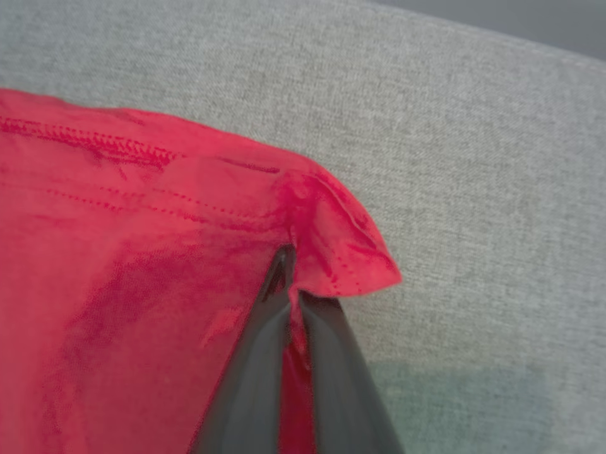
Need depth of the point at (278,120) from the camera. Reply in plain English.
Along the camera's viewing axis, the point at (278,120) is 102 mm out.
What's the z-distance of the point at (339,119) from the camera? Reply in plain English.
The range from the camera to the point at (339,119) is 103 mm.
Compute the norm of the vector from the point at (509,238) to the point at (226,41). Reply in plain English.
The point at (509,238) and the point at (226,41) are 114 mm apart.
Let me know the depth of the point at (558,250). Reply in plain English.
The depth of the point at (558,250) is 104 mm.
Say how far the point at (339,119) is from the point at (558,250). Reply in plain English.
The estimated distance from the point at (558,250) to the point at (339,119) is 84 mm.
